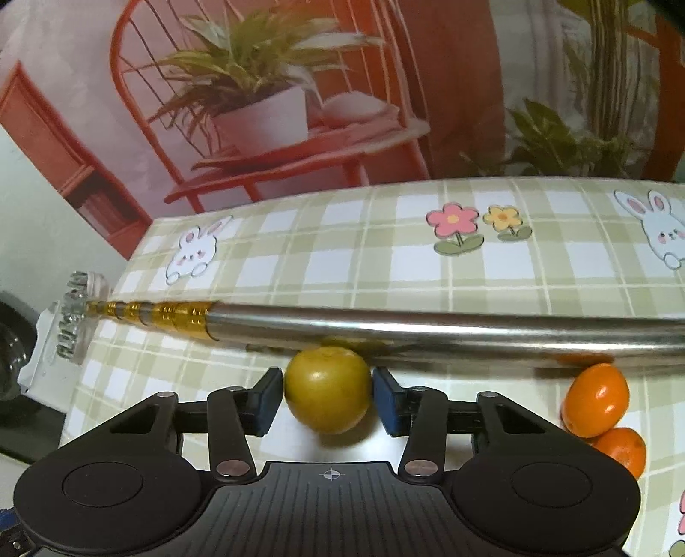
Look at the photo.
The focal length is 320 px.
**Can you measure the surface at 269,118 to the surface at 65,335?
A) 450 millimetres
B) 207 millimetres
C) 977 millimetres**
A) 450 millimetres

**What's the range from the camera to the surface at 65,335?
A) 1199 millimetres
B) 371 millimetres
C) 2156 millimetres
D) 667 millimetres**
B) 371 millimetres

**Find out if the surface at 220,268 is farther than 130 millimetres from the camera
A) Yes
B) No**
A) Yes

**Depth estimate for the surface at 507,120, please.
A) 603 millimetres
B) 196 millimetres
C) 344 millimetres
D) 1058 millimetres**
C) 344 millimetres

